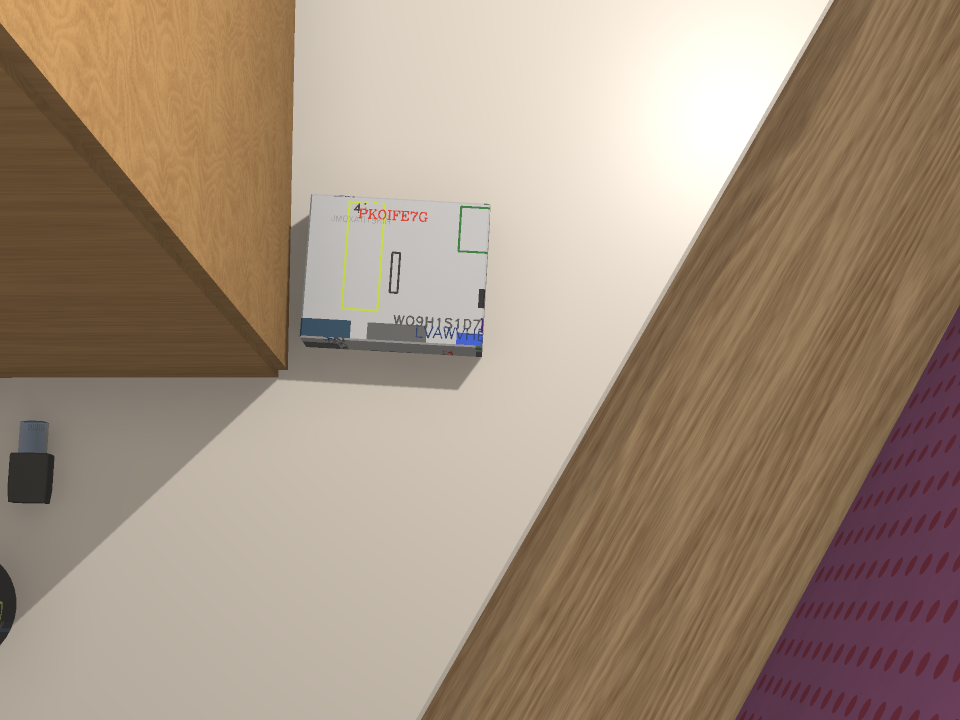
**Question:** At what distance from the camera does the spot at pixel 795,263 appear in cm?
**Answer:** The depth at the spot at pixel 795,263 is 148 centimetres.

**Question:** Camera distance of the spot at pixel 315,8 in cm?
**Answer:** The camera's distance to the spot at pixel 315,8 comes out to 74 centimetres.

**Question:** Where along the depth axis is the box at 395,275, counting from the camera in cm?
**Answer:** In this image, the depth of the box at 395,275 is roughly 69 centimetres.

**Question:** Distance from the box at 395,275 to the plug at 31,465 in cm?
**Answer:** A string stretched from the plug at 31,465 to the box at 395,275 would measure 19 centimetres.

